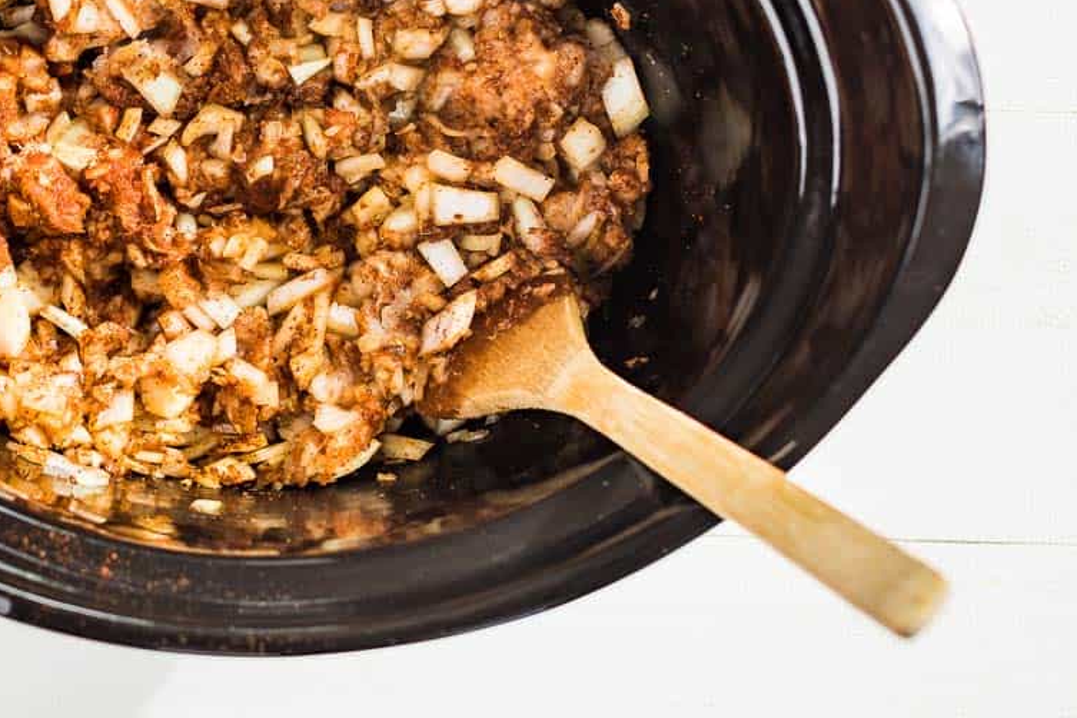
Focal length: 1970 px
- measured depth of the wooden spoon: 0.479 metres
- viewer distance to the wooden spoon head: 0.543 metres
